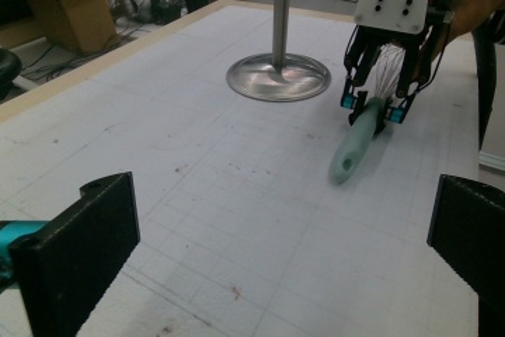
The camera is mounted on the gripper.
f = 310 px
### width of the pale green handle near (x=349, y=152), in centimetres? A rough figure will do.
Roughly 2 centimetres.

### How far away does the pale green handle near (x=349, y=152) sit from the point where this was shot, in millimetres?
It's 285 millimetres away.

